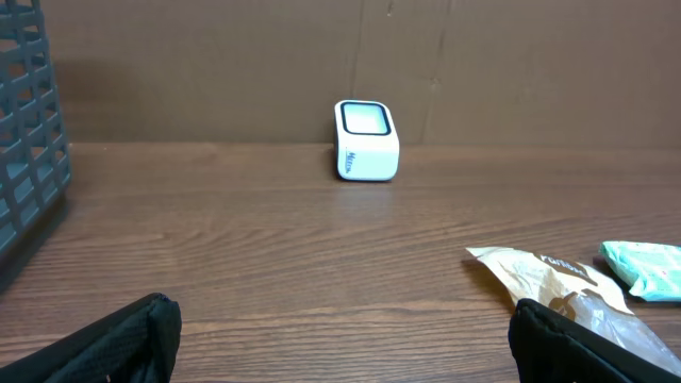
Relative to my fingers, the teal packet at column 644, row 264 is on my right.
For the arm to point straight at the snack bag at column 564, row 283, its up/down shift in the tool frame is 126 mm down.
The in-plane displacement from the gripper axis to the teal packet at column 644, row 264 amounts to 317 mm right and 153 mm down.
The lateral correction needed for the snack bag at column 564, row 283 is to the right.
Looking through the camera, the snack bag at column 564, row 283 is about 292 mm away.
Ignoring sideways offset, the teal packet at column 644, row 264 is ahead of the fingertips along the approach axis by 218 mm.
